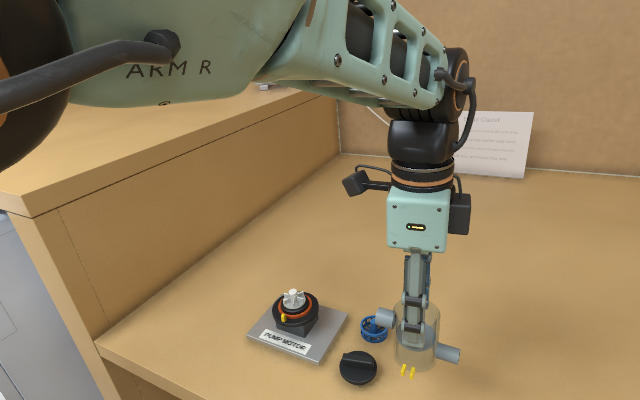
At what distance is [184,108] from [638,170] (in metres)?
1.388

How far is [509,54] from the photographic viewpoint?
3.688 feet

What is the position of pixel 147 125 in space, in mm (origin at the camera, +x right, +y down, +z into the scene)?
(-446, -192, 941)

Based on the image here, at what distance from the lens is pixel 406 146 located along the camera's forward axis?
35.2 centimetres

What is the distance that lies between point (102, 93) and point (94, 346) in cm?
75.5

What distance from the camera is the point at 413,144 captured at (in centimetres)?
34.8

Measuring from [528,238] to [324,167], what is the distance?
0.764 m

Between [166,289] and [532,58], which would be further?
[532,58]

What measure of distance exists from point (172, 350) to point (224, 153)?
1.585 feet

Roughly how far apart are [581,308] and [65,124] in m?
1.341

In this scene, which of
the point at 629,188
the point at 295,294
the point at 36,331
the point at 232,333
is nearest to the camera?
the point at 295,294

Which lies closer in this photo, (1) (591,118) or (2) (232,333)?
(2) (232,333)

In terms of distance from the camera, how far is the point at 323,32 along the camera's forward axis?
0.506ft

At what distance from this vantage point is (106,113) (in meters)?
1.169

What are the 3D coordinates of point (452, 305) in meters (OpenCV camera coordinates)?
(0.251, 0.200, 0.690)

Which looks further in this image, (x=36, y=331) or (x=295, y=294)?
(x=36, y=331)

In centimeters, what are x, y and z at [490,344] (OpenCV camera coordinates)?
(28.2, 23.9, 60.2)

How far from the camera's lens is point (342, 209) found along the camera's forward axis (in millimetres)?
1086

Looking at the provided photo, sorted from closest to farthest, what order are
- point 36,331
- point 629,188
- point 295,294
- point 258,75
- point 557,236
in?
point 258,75
point 295,294
point 36,331
point 557,236
point 629,188

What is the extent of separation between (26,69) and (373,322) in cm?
62.1

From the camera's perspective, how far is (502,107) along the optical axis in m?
1.194

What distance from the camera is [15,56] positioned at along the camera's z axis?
0.080m

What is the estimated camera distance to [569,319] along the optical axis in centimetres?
63.4
